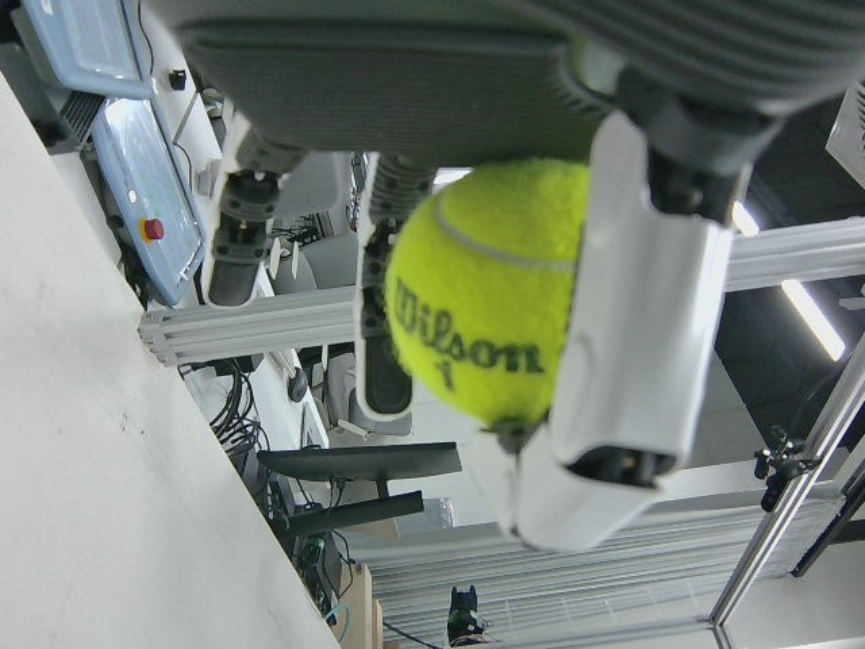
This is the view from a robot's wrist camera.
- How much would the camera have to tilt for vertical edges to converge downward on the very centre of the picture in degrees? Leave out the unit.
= 89
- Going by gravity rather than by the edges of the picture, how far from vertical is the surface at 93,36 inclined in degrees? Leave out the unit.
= 86
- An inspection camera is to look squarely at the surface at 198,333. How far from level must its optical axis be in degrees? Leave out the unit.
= 5
